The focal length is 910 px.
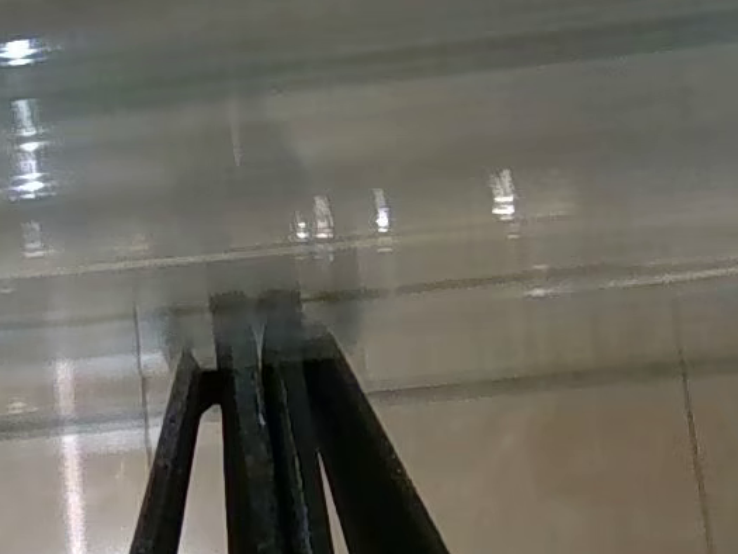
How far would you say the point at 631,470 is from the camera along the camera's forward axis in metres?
1.079

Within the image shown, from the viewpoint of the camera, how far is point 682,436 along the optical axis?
3.588ft

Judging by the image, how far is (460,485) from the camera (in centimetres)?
105.7

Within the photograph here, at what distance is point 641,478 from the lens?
1.079 m

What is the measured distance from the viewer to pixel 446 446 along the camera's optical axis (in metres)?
1.059

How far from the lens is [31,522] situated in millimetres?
963

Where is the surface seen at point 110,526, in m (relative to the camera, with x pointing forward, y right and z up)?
(0.967, -0.289, -0.279)

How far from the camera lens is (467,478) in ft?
3.476

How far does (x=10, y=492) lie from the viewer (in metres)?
0.969

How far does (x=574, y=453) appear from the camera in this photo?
1077 mm

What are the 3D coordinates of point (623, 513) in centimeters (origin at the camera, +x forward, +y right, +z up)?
(106.9, 27.6, -26.6)

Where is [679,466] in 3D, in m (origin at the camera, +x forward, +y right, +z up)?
(1.086, 0.338, -0.214)
